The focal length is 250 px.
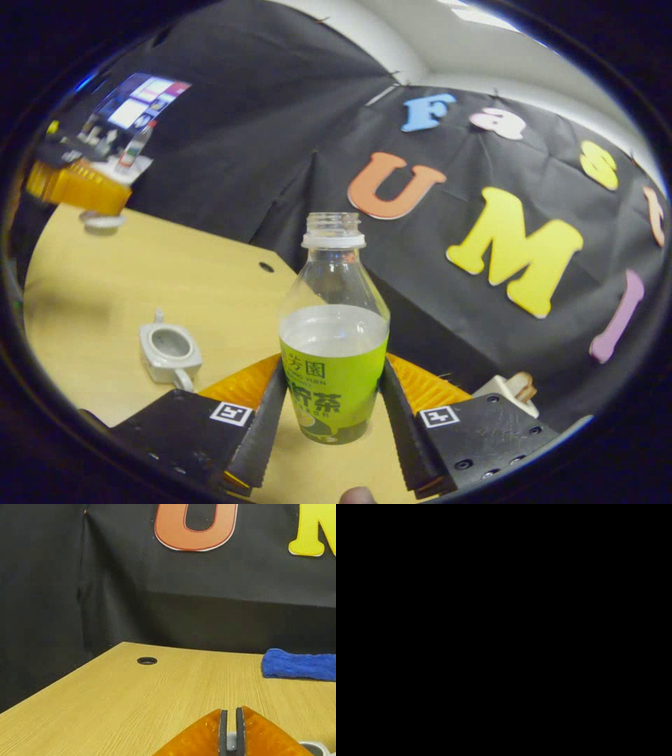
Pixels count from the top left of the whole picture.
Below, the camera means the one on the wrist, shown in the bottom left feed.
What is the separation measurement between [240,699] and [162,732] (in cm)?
18.2

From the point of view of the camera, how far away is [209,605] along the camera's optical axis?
722 millimetres

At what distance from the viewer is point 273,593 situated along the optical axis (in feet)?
2.145

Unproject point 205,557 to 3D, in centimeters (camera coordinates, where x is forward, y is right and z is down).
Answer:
(71.4, 10.8, -24.9)

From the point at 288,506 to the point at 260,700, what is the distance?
630 mm

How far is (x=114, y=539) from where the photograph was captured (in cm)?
79.6

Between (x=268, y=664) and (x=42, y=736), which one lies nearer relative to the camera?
(x=42, y=736)

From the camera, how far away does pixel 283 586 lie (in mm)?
641

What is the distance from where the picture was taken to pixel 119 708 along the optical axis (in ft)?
1.337

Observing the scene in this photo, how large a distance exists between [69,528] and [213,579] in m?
0.550

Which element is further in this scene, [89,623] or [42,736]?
[89,623]

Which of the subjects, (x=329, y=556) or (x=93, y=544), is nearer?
(x=329, y=556)

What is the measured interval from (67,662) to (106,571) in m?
0.390

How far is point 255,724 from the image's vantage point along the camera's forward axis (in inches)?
4.73

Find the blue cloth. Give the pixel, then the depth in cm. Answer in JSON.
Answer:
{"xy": [319, 666], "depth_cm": 52.6}

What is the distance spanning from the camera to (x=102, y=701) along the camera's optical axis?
428 millimetres

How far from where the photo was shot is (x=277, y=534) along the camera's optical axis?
62.8cm

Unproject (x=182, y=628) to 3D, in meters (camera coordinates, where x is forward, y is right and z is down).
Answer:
(0.772, 0.046, -0.004)
